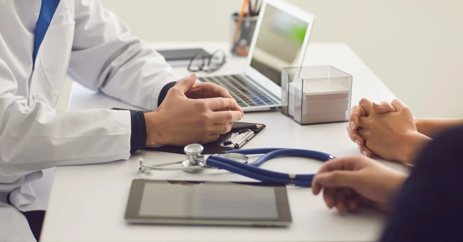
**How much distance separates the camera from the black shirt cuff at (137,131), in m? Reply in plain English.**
I'd say 1.26 metres.

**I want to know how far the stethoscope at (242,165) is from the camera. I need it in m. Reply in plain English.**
1.16 metres, roughly.

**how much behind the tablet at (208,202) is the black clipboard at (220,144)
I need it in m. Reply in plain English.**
By about 0.20 metres.

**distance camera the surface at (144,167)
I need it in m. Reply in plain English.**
About 1.20 metres from the camera.

